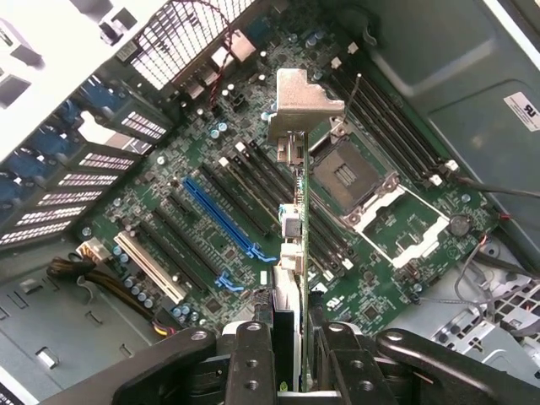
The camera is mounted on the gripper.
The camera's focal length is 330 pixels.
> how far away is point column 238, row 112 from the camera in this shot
0.316 metres.
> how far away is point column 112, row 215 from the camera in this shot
0.319 metres.
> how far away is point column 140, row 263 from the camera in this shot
0.310 metres.
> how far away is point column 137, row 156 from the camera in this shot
0.301 metres.
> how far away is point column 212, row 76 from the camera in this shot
0.298 metres.
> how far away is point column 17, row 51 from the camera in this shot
0.299 metres.
